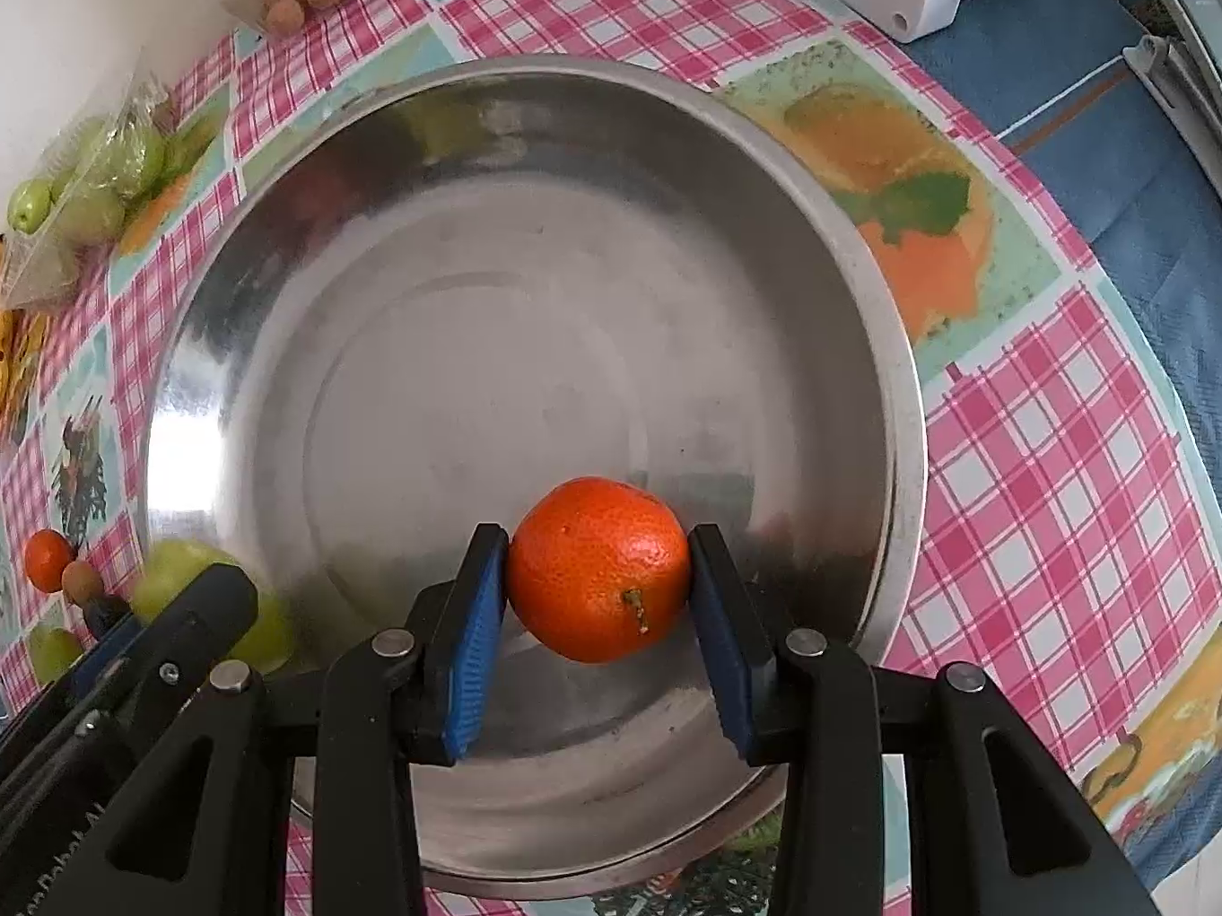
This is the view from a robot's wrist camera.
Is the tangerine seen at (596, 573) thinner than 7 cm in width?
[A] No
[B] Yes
B
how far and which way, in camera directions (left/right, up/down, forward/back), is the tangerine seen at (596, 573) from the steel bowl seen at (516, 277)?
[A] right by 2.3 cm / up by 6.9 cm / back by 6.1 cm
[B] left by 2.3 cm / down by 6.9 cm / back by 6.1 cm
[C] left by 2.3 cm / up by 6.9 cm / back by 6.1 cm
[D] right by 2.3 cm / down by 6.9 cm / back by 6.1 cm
D
